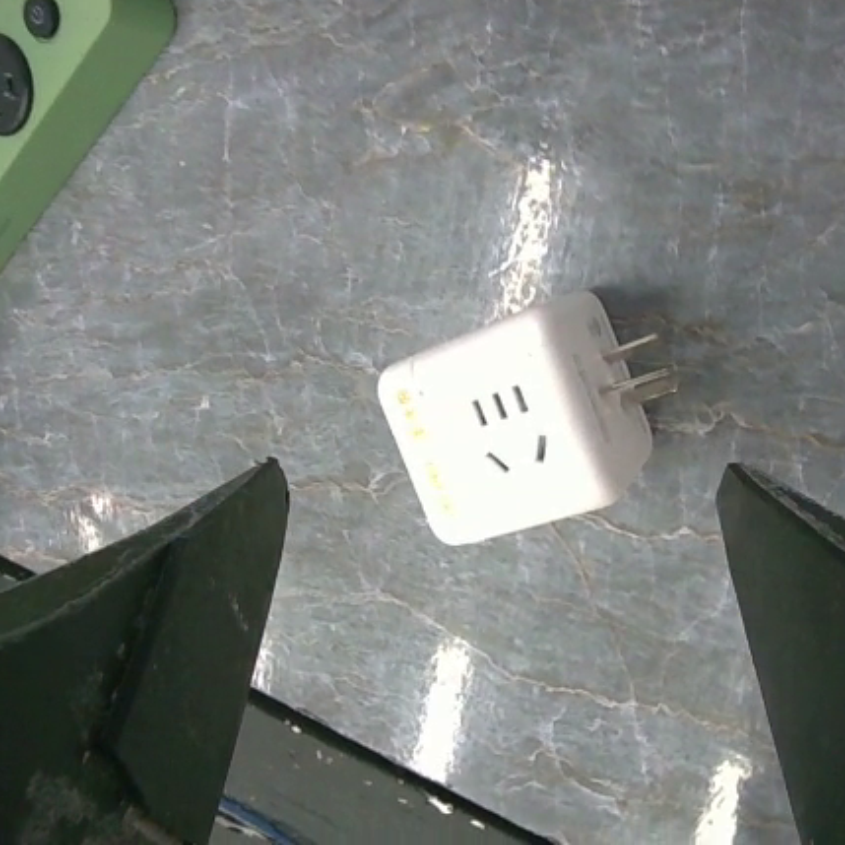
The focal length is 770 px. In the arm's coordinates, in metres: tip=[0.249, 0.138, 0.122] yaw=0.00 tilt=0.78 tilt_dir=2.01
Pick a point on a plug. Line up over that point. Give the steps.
Plug: at (519, 420)
Going straight down, the gripper lands at: (588, 417)
Offset right in the picture ≈ -0.018 m
Offset up in the picture ≈ -0.001 m
Picture right, in the arm's axes = (cos(yaw), sin(yaw)) = (cos(0.00), sin(0.00)) = (1.000, 0.000)
Picture up, in the arm's axes = (-sin(yaw), cos(yaw)) = (0.000, 1.000)
Move = offset right * picture right + offset up * picture up = -0.018 * (1.000, 0.000) + (-0.001) * (0.000, 1.000) = (-0.018, -0.001) m
New position = tip + move = (0.249, 0.138) + (-0.018, -0.001) = (0.231, 0.137) m
Length of the move = sqrt((-0.018)^2 + (-0.001)^2) = 0.018 m
Lined up before the move (within 0.02 m)? 0.018 < 0.02, so yes
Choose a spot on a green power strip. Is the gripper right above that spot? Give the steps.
Green power strip: at (71, 32)
Going straight down, the gripper lands at: (588, 417)
Offset right in the picture ≈ -0.198 m
Offset up in the picture ≈ 0.119 m
Picture right, in the arm's axes = (cos(yaw), sin(yaw)) = (cos(0.00), sin(0.00)) = (1.000, 0.000)
Picture up, in the arm's axes = (-sin(yaw), cos(yaw)) = (0.000, 1.000)
Move = offset right * picture right + offset up * picture up = -0.198 * (1.000, 0.000) + 0.119 * (0.000, 1.000) = (-0.198, 0.119) m
New position = tip + move = (0.249, 0.138) + (-0.198, 0.119) = (0.051, 0.257) m
Length of the move = sqrt((-0.198)^2 + 0.119^2) = 0.231 m
Lined up (within 0.02 m)? 0.231 >= 0.02, so no
